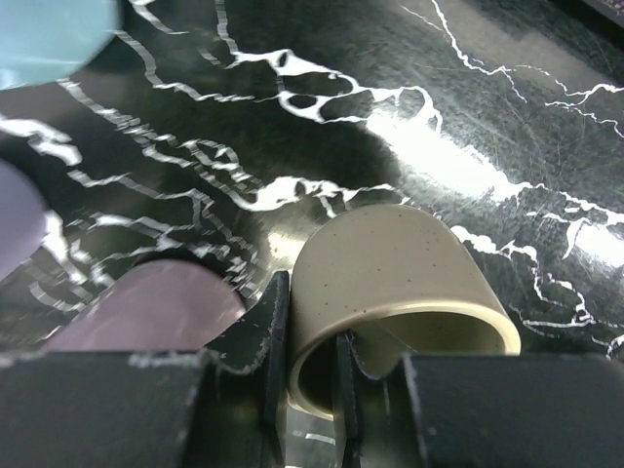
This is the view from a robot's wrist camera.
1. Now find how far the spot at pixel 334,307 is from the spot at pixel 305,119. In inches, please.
Approximately 4.5 inches
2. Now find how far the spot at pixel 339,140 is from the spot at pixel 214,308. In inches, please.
Approximately 4.2 inches
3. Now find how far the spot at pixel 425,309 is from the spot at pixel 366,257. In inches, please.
Approximately 0.8 inches
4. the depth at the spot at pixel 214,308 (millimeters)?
Approximately 200 millimeters
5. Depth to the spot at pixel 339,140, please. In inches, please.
Approximately 7.3 inches
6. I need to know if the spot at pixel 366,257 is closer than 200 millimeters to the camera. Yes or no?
Yes
